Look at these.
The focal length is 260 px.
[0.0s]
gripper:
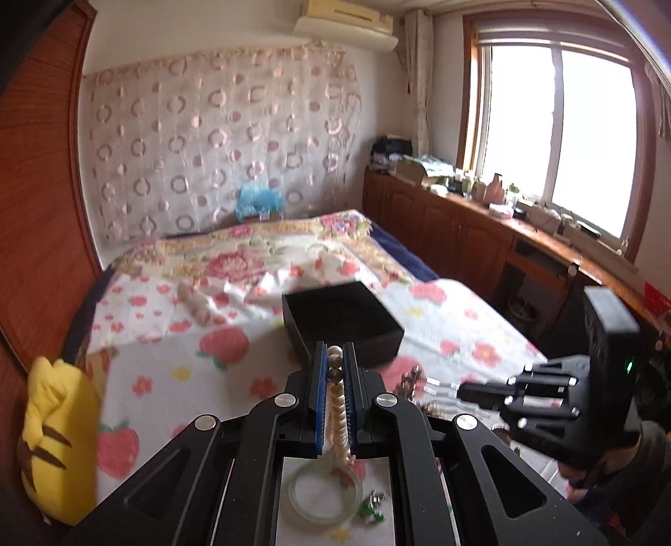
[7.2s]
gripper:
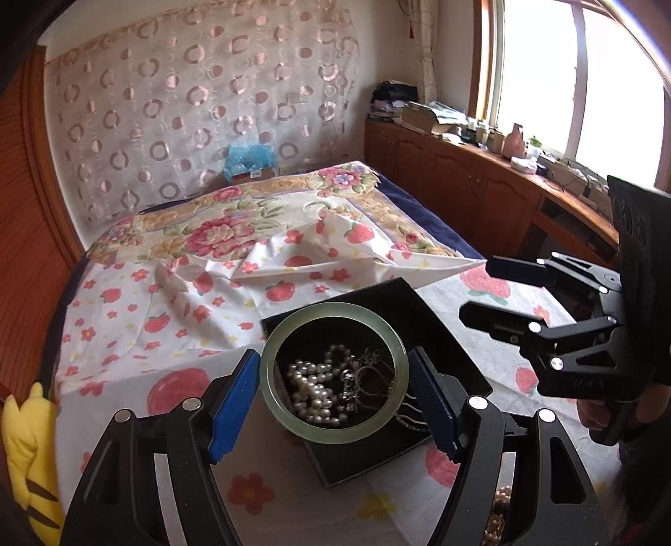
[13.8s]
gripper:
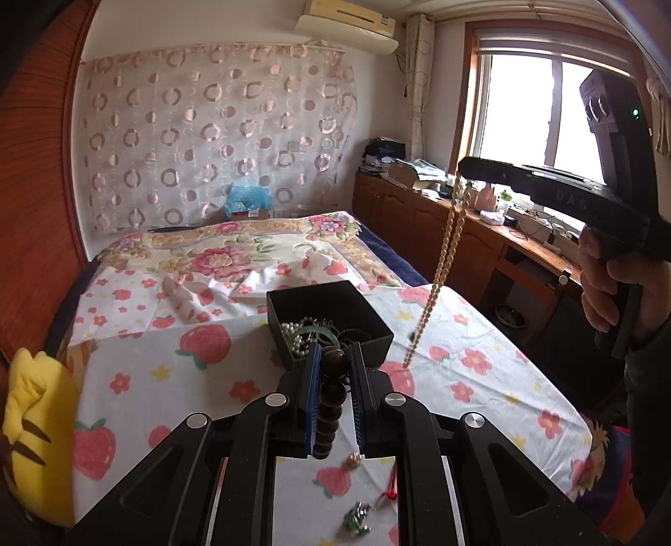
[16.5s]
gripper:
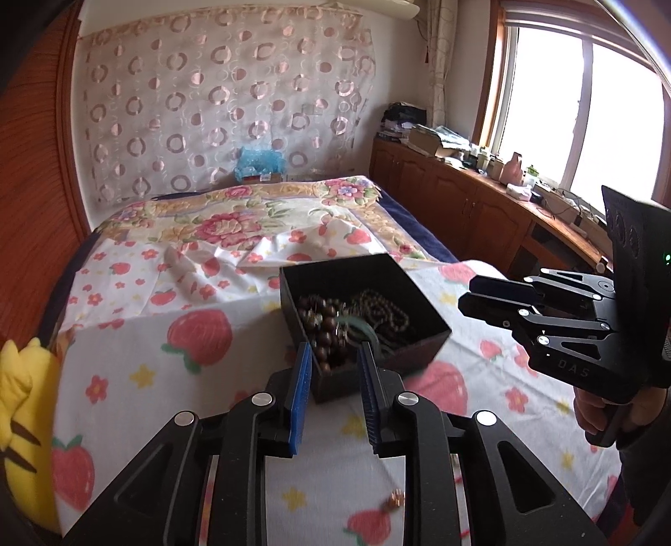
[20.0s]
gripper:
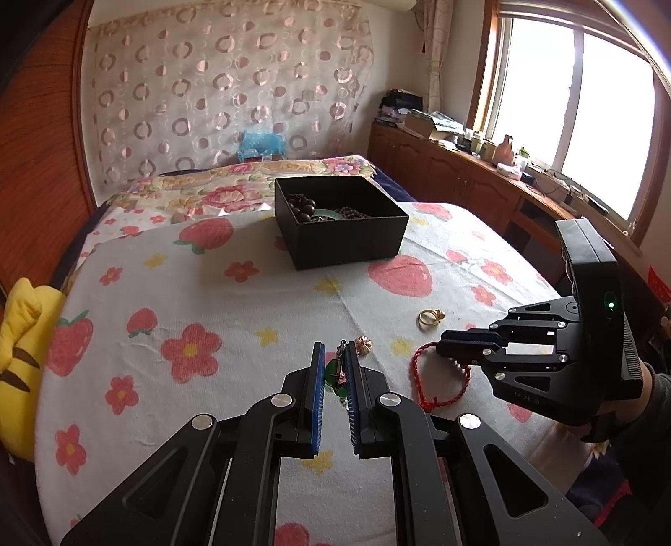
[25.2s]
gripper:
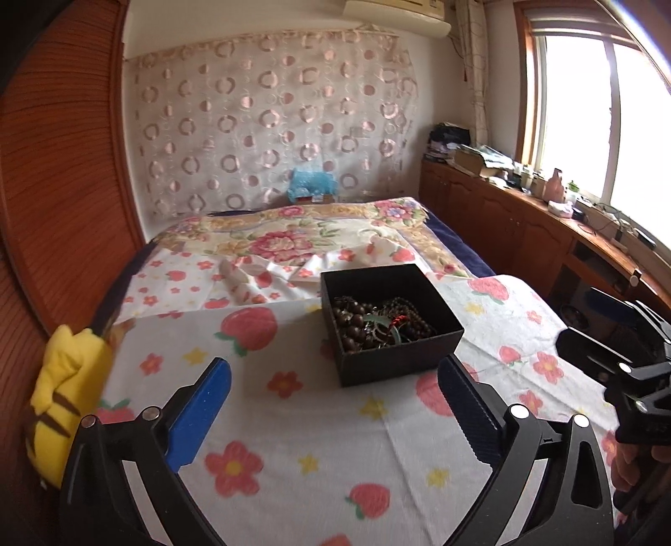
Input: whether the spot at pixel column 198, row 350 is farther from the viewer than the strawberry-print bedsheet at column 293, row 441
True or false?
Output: True.
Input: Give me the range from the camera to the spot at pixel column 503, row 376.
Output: 24 cm.
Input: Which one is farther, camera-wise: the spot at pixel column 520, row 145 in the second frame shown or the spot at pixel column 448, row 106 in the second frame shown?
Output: The spot at pixel column 448, row 106 in the second frame shown.
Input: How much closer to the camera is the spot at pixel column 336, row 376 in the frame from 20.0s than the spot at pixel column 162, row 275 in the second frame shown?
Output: 56 cm.
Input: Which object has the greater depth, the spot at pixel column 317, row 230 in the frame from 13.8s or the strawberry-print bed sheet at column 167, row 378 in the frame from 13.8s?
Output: The spot at pixel column 317, row 230 in the frame from 13.8s.
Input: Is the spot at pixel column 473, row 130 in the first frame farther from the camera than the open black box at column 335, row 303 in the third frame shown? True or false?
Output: True.
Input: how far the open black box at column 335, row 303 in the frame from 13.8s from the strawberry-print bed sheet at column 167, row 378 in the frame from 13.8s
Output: 27 cm.
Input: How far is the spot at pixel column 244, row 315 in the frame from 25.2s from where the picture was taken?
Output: 33 cm.
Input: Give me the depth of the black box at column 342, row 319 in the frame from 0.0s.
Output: 40 cm.
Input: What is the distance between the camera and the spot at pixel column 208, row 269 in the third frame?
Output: 98 cm.
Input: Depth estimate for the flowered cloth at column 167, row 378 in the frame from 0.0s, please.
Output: 28 cm.
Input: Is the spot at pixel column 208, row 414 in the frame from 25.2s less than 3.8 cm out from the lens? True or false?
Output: False.
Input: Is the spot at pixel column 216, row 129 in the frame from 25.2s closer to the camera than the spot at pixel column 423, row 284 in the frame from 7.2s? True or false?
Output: False.
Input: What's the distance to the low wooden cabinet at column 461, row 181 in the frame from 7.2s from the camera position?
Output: 128 cm.
